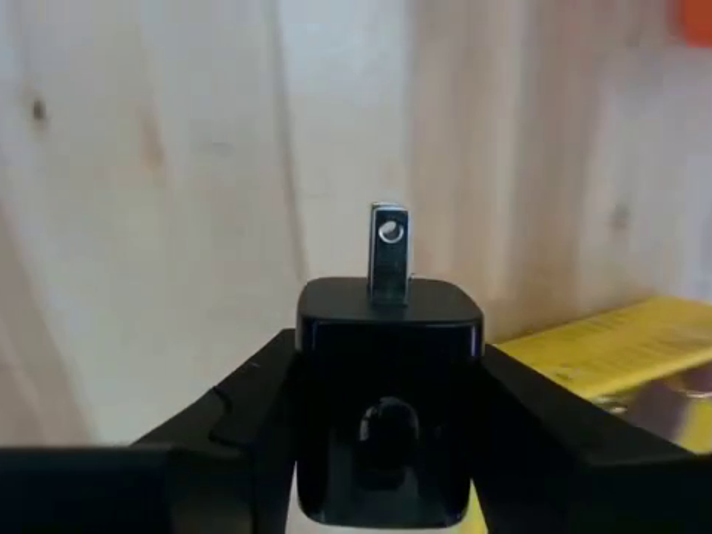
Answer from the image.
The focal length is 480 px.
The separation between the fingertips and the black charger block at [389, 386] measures 28 millimeters.
